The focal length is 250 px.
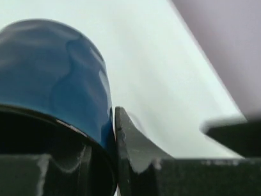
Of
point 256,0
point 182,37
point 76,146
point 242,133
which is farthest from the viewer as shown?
point 182,37

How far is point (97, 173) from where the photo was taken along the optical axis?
10.6 centimetres

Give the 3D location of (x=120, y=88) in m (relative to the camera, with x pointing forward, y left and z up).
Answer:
(0.557, 0.023, 0.022)

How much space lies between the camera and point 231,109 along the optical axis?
69.2 cm

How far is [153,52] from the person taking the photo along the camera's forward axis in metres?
0.630

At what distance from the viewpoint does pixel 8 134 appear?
5.39 inches

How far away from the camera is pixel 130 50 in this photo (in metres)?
0.600

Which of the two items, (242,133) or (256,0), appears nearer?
(242,133)

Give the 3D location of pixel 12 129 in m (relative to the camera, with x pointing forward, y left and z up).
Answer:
(0.138, 0.067, -0.018)

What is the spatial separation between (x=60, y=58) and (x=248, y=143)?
0.243 meters

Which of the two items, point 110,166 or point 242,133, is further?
point 242,133

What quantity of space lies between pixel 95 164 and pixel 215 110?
1.995ft

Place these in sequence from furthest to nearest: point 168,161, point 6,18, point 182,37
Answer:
point 182,37, point 6,18, point 168,161

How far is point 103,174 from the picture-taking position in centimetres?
10.6

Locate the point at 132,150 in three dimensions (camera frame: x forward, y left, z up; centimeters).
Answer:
(8.4, 0.0, -1.7)

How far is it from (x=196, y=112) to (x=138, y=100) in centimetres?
16.1

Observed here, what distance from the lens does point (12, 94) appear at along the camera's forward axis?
81 millimetres

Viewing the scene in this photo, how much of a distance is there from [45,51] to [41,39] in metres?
0.012

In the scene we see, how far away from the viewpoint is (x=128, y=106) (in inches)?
21.76

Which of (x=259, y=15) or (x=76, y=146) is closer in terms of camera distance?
(x=76, y=146)

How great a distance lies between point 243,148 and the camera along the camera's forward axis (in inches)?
11.18

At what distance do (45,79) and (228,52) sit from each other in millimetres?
710

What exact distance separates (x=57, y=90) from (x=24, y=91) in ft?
0.041
